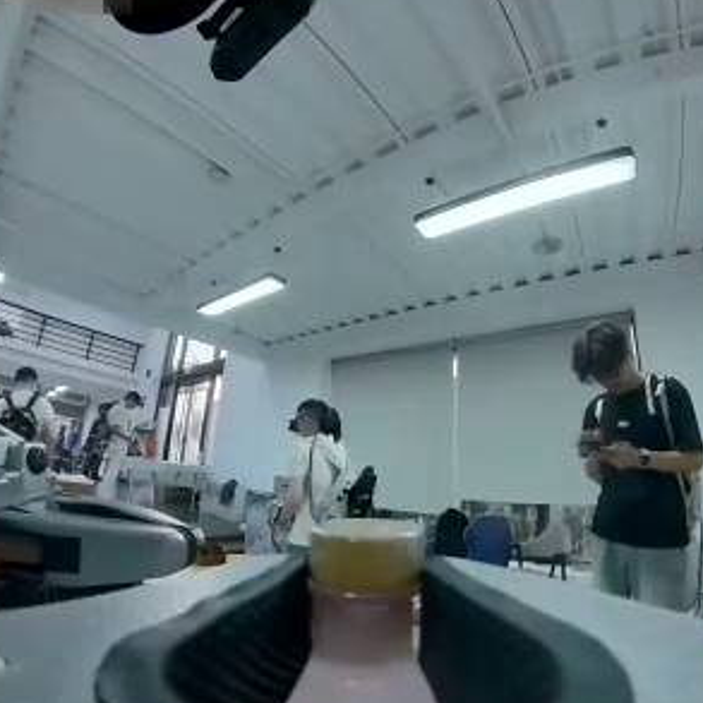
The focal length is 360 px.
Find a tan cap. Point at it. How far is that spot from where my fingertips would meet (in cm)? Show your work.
Where the fingertips would meet: at (336, 555), depth ≈ 10.7 cm
Tan cap: at (358, 557), depth ≈ 9.9 cm
Ahead = object depth - fingertip depth = 9.9 - 10.7 = -0.8 cm
Right of the fingertips ≈ 0.7 cm
Down from the fingertips ≈ -0.3 cm
Distance = √(ahead² + right² + down²) = √((-0.8)² + 0.7² + (-0.3)²) = 1.1 cm
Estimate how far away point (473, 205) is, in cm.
186.1
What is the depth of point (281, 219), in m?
2.584
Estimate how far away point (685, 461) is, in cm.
110.3
